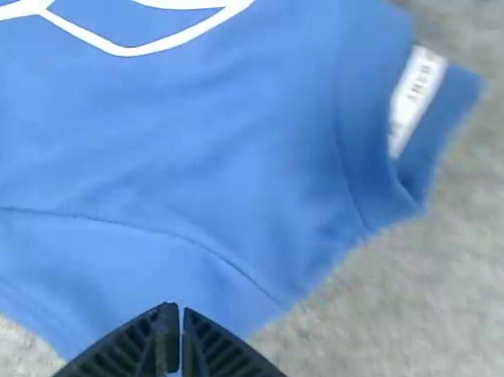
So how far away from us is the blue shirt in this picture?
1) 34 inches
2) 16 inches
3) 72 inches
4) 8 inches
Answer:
4) 8 inches
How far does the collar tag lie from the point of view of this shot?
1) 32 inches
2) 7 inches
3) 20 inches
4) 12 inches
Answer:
2) 7 inches
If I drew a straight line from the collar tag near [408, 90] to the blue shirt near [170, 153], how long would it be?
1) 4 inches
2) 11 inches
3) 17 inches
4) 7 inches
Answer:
1) 4 inches
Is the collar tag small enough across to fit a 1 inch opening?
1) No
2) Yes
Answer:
2) Yes
